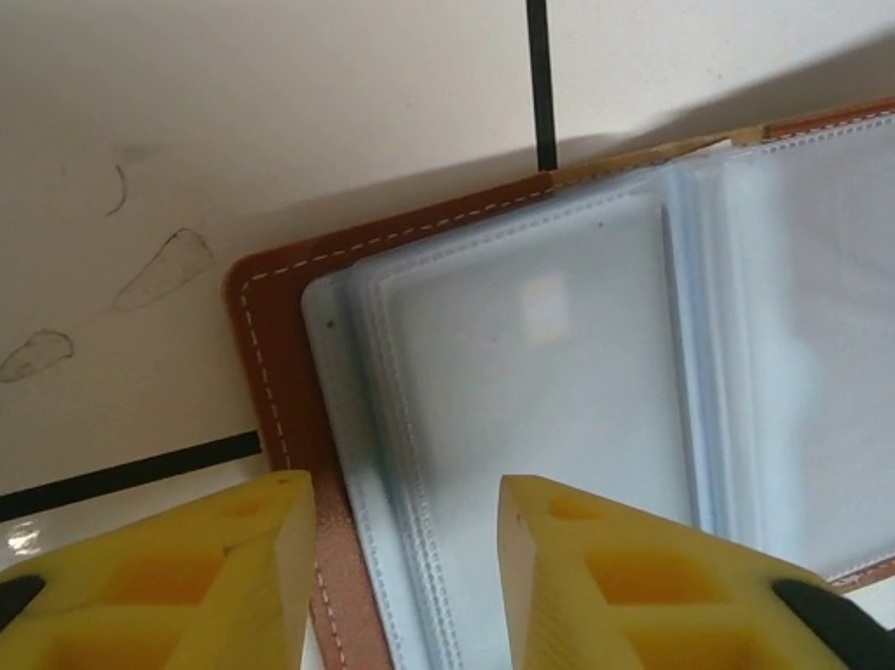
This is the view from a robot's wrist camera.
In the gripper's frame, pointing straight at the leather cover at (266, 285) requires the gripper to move up.
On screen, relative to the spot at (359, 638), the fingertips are higher.
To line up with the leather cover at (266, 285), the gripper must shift left.
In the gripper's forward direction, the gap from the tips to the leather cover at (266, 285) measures 1.7cm.
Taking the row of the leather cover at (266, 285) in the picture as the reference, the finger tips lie below it.
